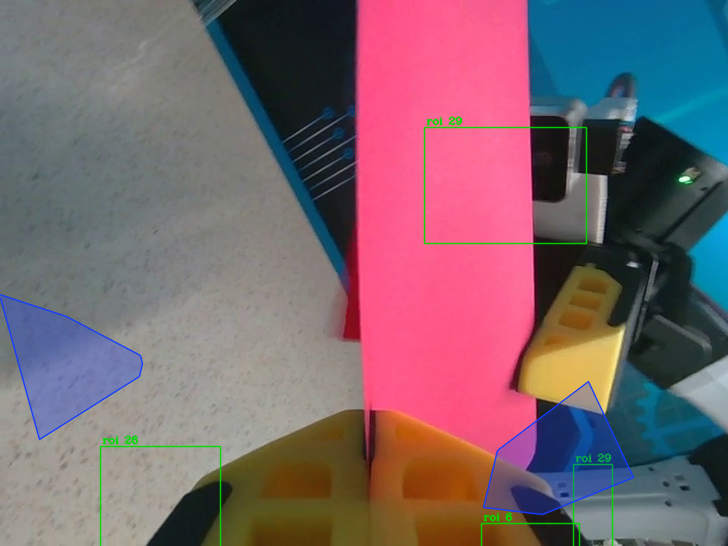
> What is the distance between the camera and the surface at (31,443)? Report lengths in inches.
10.1 inches
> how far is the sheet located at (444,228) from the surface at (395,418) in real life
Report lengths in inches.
2.3 inches
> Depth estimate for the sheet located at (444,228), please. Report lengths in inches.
4.9 inches
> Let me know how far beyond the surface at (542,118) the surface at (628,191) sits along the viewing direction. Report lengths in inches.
2.4 inches
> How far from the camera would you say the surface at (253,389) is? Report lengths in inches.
17.2 inches
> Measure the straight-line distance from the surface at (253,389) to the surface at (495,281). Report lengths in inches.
13.8 inches
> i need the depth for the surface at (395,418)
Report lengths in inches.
3.3 inches
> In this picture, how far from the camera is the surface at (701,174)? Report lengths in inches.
9.1 inches
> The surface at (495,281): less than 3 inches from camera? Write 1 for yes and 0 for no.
0
